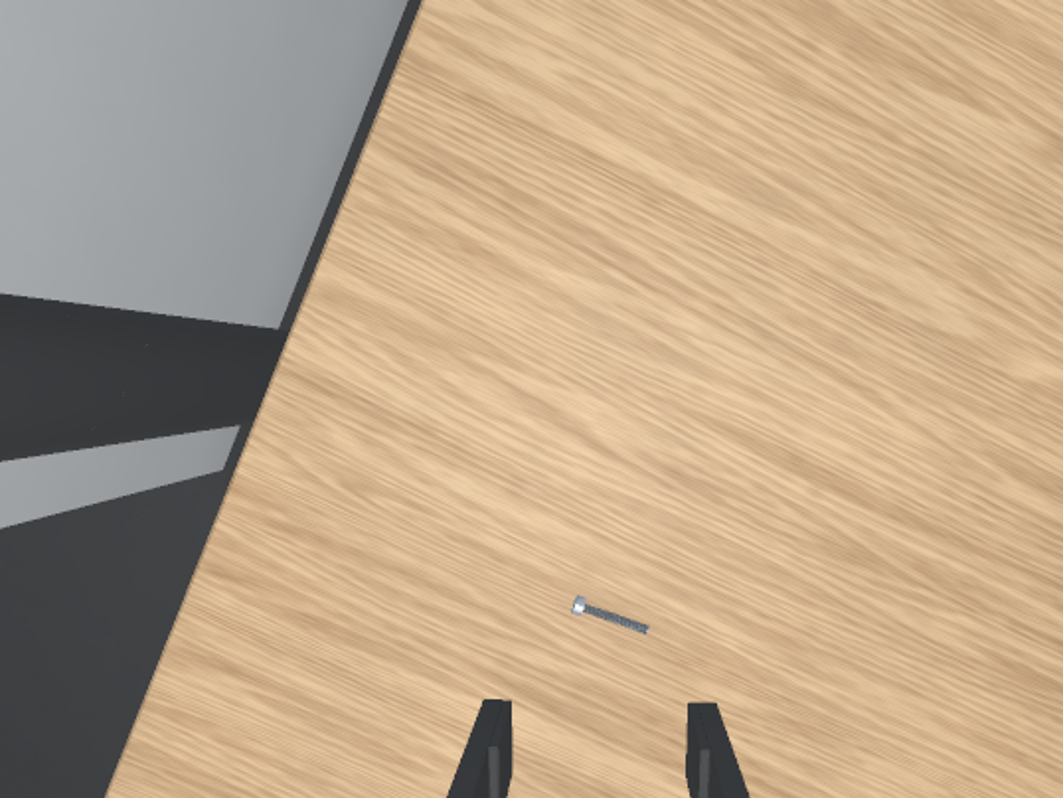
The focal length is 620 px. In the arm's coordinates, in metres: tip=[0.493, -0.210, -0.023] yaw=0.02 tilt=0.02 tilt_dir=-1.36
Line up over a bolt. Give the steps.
Bolt: at (607, 615)
Spot straight below the gripper: (599, 626)
Offset right in the picture ≈ 0.003 m
Offset up in the picture ≈ 0.007 m
Picture right, in the arm's axes = (cos(yaw), sin(yaw)) = (cos(0.02), sin(0.02)) = (1.000, 0.020)
Picture up, in the arm's axes = (-sin(yaw), cos(yaw)) = (-0.020, 1.000)
Move = offset right × picture right + offset up × picture up = 0.003 × (1.000, 0.020) + 0.007 × (-0.020, 1.000) = (0.003, 0.007) m
Goal = tip + move = (0.493, -0.210) + (0.003, 0.007) = (0.496, -0.203) m
Length of the move = √(0.003² + 0.007²) = 0.008 m
Lined up before the move (within 0.02 m)? 0.008 < 0.02, so yes
